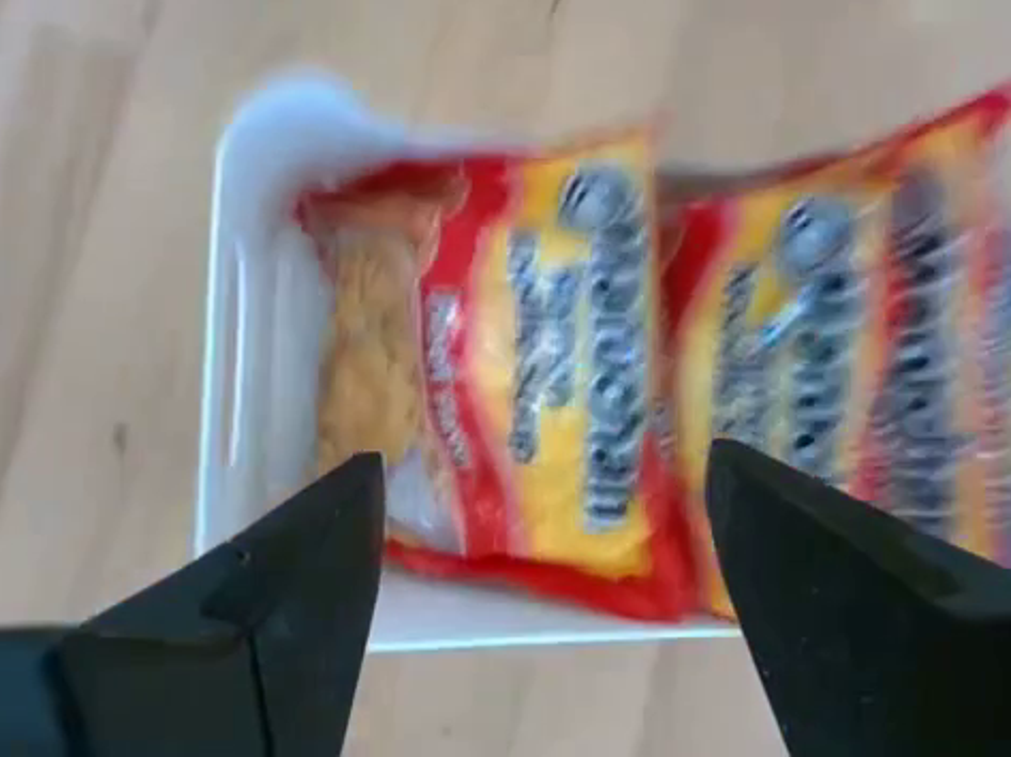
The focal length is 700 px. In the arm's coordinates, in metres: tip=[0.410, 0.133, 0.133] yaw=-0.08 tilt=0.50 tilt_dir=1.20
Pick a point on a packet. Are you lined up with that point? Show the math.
Packet: at (494, 371)
Where the gripper would land: (459, 475)
Offset right in the image ≈ 0.009 m
Offset up in the image ≈ 0.029 m
Image right, in the arm's axes = (cos(yaw), sin(yaw)) = (cos(-0.08), sin(-0.08)) = (0.997, -0.080)
Image up, in the arm's axes = (-sin(yaw), cos(yaw)) = (0.080, 0.997)
Move = offset right × image right + offset up × image up = 0.009 × (0.997, -0.080) + 0.029 × (0.080, 0.997) = (0.011, 0.028) m
New position = tip + move = (0.410, 0.133) + (0.011, 0.028) = (0.421, 0.161) m
Distance to move = √(0.011² + 0.028²) = 0.030 m
Lined up (within 0.02 m)? 0.030 ≥ 0.02, so no
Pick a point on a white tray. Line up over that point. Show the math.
White tray: at (304, 137)
Where the gripper would land: (459, 475)
Offset right in the image ≈ -0.048 m
Offset up in the image ≈ 0.115 m
Image right, in the arm's axes = (cos(yaw), sin(yaw)) = (cos(-0.08), sin(-0.08)) = (0.997, -0.080)
Image up, in the arm's axes = (-sin(yaw), cos(yaw)) = (0.080, 0.997)
Move = offset right × image right + offset up × image up = -0.048 × (0.997, -0.080) + 0.115 × (0.080, 0.997) = (-0.039, 0.118) m
New position = tip + move = (0.410, 0.133) + (-0.039, 0.118) = (0.371, 0.251) m
Distance to move = √((-0.039)² + 0.118²) = 0.124 m
Lined up before the move (within 0.02 m)? 0.124 ≥ 0.02, so no
